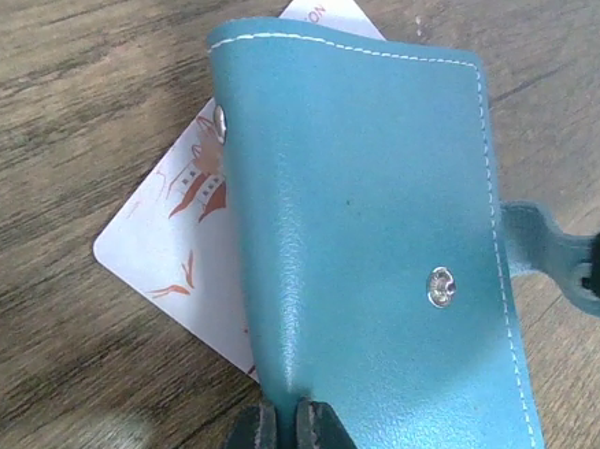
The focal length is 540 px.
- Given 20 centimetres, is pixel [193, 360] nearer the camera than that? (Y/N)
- Y.
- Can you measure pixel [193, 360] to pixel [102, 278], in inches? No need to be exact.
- Roughly 1 inch.
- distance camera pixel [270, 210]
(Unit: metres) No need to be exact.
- Roughly 0.09 metres.
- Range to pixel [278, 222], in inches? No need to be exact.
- Roughly 4 inches.
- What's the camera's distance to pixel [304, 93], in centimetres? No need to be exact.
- Roughly 9 centimetres.
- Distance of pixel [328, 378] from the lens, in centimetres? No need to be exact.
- Roughly 9 centimetres.
